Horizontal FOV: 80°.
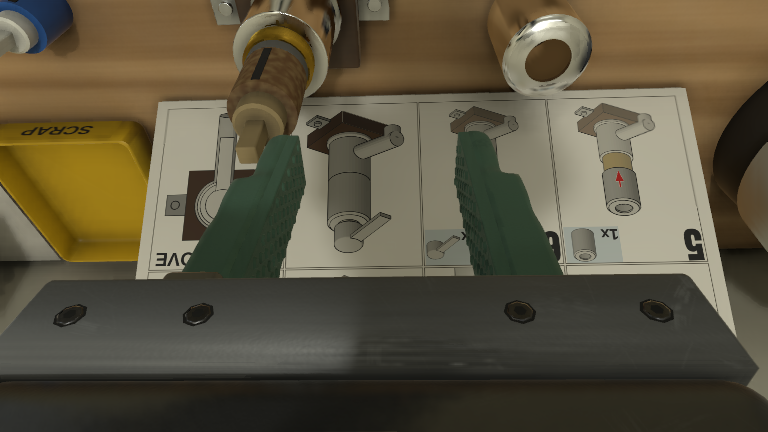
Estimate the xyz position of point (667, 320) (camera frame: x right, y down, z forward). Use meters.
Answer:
(0.042, 0.016, 0.069)

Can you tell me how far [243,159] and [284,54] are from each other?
0.068 m

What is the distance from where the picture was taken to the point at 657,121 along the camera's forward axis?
1.165 feet

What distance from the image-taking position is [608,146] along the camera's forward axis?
351mm

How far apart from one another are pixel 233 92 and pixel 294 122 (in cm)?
3.1

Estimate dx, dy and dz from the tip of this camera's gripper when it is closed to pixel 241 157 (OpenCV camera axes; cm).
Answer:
(-6.0, -0.5, 3.8)

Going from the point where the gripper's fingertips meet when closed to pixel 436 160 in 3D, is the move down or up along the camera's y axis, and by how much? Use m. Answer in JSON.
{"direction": "up", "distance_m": 0.022}

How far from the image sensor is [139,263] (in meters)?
0.339

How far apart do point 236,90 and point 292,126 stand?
31 millimetres

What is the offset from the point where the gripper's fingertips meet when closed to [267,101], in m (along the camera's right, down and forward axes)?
(-0.052, -0.032, 0.049)

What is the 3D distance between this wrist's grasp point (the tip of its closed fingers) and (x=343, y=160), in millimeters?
196

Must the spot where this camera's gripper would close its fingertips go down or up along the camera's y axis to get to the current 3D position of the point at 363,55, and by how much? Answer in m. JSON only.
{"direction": "up", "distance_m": 0.102}

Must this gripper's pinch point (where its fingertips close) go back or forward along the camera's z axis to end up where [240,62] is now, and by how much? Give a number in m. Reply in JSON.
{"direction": "forward", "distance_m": 0.102}

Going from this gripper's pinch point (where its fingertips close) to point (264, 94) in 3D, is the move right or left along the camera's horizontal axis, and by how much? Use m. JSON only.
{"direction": "left", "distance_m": 0.054}

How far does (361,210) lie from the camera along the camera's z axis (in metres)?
0.344

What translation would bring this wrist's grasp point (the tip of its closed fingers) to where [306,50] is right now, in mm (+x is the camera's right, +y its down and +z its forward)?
(-41, -70, 88)

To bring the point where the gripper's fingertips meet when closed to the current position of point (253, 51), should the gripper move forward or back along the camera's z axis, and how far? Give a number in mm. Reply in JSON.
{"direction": "forward", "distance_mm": 77}

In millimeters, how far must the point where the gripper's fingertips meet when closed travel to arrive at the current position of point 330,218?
186

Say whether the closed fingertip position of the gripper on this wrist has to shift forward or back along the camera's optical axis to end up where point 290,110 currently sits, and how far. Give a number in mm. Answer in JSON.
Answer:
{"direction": "forward", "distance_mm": 60}

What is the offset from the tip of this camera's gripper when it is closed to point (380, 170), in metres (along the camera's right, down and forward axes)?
(-0.001, -0.015, 0.189)
